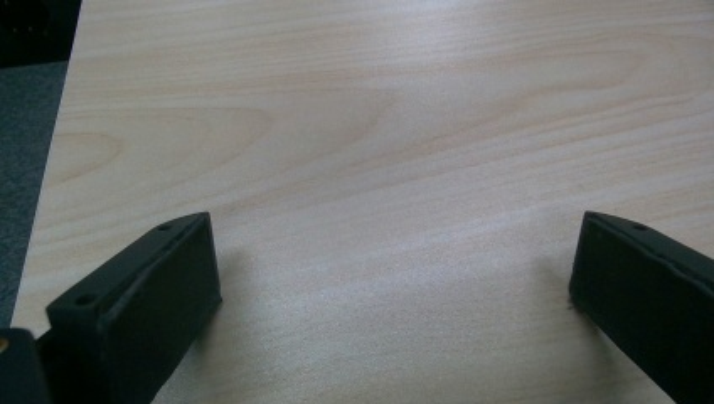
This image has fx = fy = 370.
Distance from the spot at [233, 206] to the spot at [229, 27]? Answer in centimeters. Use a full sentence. Measured in 3D, the distance from the spot at [229, 27] to the spot at [233, 206] is 8.1cm.
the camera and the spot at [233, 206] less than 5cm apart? no
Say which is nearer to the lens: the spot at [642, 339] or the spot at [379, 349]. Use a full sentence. When the spot at [642, 339] and the spot at [379, 349] are compared by distance to the camera, the closer is the spot at [642, 339].
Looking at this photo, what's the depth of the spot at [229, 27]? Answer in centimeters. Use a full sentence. The distance from the camera to the spot at [229, 27] is 14.7cm.
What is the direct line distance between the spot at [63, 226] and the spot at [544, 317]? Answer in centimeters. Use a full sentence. The straight-line distance between the spot at [63, 226] and the spot at [544, 317] is 14.1cm.
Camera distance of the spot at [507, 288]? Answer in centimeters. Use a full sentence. Relative to the camera, the spot at [507, 288] sits at a depth of 10.1cm.
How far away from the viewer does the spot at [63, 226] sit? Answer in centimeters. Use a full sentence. The spot at [63, 226] appears at a camera distance of 10.8cm.
